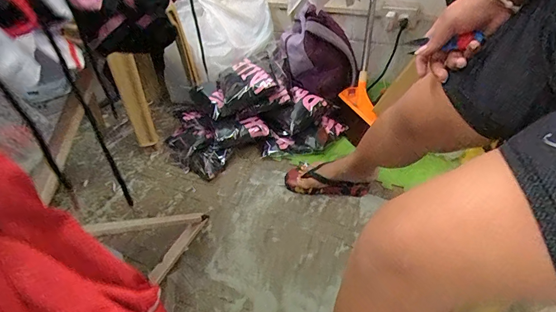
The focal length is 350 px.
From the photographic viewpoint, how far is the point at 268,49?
1.387 metres

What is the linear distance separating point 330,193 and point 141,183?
1.897 ft

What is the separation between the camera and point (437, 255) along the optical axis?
0.315 m

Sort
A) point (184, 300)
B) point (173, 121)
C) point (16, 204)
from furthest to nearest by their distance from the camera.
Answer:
point (173, 121), point (184, 300), point (16, 204)

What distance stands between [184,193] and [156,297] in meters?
0.826

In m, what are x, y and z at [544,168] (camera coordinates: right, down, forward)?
(0.228, 0.011, 0.303)

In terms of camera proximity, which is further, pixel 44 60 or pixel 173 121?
pixel 173 121

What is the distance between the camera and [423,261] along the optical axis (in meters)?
0.320

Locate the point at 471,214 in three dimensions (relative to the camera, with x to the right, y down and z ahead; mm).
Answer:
(166, 50, 305)

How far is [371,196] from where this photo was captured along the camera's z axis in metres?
1.018

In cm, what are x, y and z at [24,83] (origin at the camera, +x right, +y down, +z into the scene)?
(-17.0, -4.8, 23.7)

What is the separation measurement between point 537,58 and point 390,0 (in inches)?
36.93

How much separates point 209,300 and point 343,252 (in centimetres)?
33.5

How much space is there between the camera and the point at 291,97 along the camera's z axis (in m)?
1.167

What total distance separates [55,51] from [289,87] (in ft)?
2.853

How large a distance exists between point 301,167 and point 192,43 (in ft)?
1.947

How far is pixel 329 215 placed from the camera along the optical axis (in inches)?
38.24

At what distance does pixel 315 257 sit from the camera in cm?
87.2

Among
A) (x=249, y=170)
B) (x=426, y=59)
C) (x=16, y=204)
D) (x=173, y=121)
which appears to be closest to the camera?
(x=16, y=204)

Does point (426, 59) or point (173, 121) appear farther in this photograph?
point (173, 121)

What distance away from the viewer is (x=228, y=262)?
0.876 metres

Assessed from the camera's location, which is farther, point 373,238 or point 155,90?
point 155,90

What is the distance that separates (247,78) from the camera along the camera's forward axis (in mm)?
1131
